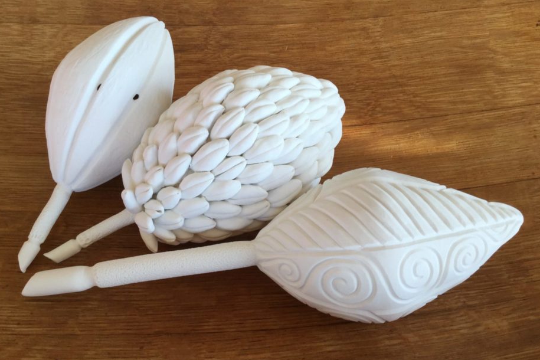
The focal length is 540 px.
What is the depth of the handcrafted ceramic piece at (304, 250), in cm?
42.7
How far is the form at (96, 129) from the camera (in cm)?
48.0
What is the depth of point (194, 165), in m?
0.39
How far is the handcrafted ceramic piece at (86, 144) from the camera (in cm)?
48.0
